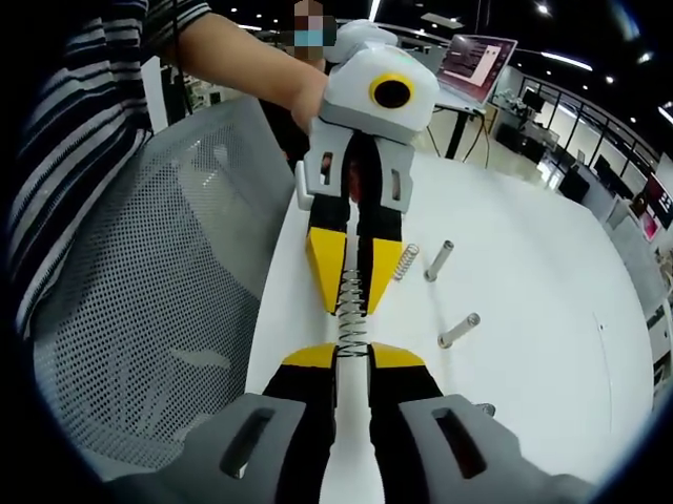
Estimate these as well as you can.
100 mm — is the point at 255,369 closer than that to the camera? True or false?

False

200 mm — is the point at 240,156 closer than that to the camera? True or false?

False

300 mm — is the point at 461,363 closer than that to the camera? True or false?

True

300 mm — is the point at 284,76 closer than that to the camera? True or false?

True

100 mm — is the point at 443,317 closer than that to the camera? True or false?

False

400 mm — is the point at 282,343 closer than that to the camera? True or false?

True

